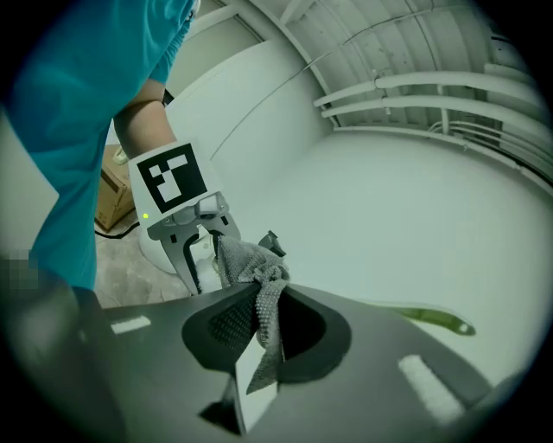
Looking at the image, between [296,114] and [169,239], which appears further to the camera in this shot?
[296,114]

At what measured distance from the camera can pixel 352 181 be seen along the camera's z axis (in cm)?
84.9

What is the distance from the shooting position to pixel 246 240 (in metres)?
1.166

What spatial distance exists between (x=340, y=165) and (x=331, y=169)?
0.083 metres

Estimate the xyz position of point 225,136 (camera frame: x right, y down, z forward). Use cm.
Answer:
(-58.1, -95.5, 132.7)

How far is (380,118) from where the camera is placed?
3.550 feet

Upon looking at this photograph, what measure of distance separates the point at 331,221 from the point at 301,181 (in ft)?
2.058

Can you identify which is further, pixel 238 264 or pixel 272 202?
pixel 272 202

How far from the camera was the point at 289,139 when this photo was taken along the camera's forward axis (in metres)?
1.545

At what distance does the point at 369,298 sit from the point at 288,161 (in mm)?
1680

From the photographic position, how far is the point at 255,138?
4.696 ft

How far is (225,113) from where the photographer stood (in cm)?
120.7

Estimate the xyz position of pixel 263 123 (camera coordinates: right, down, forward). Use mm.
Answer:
(-131, -1145, 1375)

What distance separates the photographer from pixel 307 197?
1041 millimetres

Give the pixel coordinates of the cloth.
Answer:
(263, 298)

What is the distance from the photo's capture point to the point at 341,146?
121.9cm

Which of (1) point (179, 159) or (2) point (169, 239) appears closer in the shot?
(1) point (179, 159)

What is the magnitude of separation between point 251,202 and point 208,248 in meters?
0.779

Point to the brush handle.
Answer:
(436, 318)
